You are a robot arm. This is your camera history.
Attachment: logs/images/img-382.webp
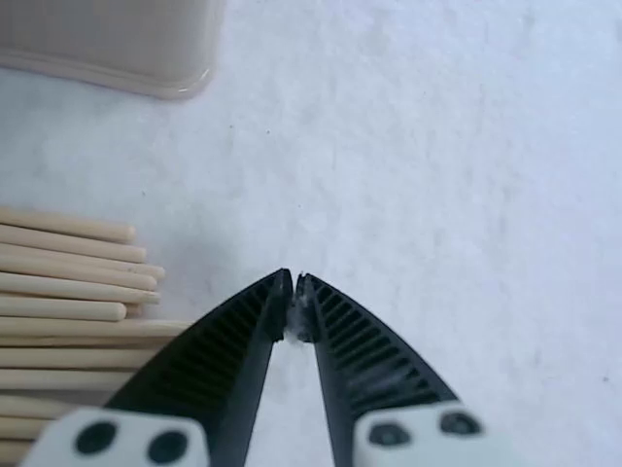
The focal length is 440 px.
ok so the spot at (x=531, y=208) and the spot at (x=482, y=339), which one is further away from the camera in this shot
The spot at (x=531, y=208)

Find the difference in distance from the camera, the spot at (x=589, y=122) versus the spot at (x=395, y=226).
6.1 cm

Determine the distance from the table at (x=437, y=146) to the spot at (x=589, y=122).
11.2 cm

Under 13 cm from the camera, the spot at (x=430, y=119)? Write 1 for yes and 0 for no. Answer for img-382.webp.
0

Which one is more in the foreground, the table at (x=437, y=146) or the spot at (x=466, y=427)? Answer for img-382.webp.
The spot at (x=466, y=427)

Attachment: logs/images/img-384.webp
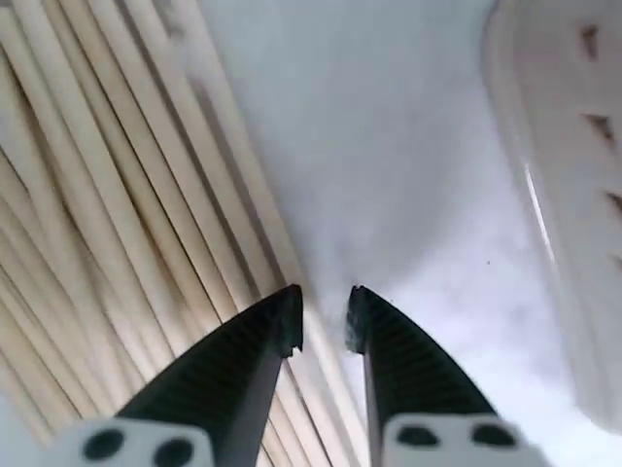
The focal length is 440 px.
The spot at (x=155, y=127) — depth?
11.2 cm

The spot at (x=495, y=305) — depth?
14.7 cm

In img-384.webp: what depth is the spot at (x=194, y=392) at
8.9 cm

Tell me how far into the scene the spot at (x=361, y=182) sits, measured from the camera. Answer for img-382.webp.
20.4 cm

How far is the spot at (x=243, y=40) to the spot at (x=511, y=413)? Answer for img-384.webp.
15.7 cm

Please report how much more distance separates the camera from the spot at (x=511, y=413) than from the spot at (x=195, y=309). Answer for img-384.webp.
3.2 cm

